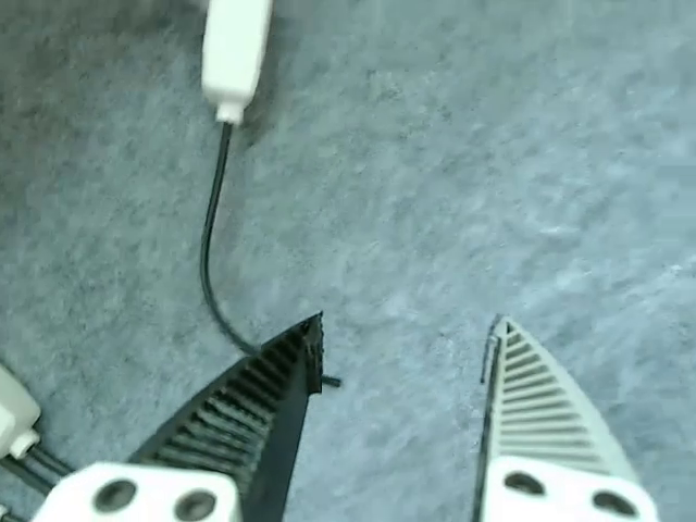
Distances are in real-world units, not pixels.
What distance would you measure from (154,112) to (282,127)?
0.199 ft

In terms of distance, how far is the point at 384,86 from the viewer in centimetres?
19.1

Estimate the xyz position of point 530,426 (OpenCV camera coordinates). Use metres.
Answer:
(0.032, 0.029, 0.088)

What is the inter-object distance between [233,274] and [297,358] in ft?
0.334

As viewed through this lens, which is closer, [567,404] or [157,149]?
[567,404]

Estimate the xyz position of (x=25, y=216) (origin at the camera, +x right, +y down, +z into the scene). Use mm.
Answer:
(-153, -22, 234)

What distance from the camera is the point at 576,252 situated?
0.173m

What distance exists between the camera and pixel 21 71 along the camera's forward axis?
0.774 ft

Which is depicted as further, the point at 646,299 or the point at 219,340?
the point at 219,340

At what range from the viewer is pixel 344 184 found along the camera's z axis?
19.5 centimetres

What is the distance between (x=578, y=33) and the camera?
0.174m

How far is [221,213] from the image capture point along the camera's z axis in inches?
8.18

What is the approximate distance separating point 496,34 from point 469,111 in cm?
2.9

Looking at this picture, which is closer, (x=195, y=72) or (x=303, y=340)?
(x=303, y=340)

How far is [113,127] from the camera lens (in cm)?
22.2

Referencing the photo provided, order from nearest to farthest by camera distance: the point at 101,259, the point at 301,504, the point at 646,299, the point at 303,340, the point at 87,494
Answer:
the point at 87,494, the point at 303,340, the point at 646,299, the point at 301,504, the point at 101,259

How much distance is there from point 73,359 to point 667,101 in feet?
0.851

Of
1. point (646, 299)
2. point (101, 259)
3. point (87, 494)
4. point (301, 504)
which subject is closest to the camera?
point (87, 494)

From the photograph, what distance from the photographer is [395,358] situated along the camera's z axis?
0.613 ft

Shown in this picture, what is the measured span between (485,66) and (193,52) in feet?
0.402

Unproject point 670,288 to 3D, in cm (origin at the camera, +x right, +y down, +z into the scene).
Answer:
(10.9, 0.9, 16.6)

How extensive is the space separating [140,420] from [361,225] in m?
0.128

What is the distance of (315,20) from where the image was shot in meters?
0.198
